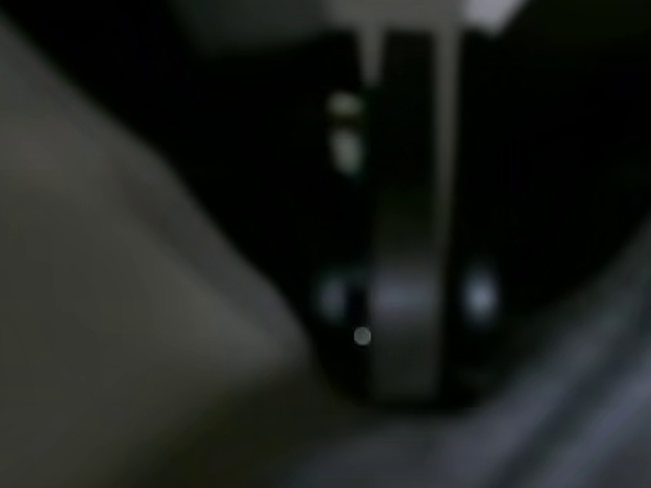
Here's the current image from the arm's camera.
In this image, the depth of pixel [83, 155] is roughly 112 millimetres.
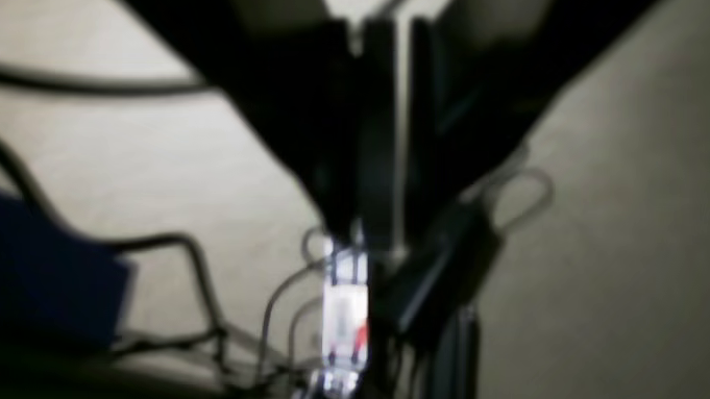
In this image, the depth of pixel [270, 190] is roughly 799 millimetres.
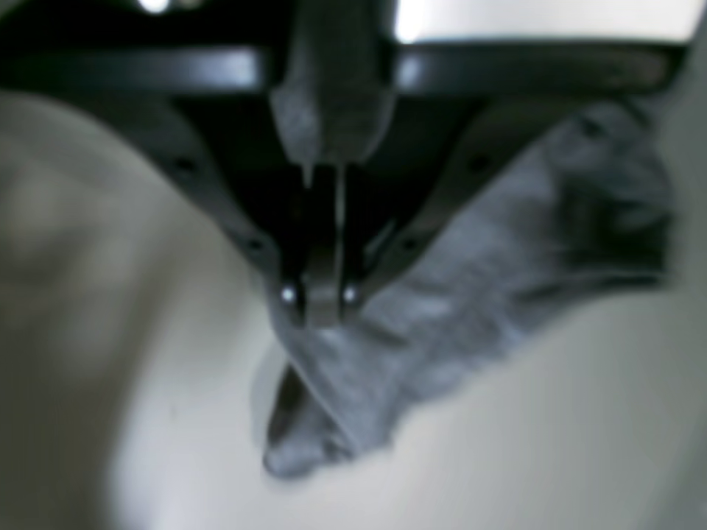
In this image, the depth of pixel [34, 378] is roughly 160 millimetres.
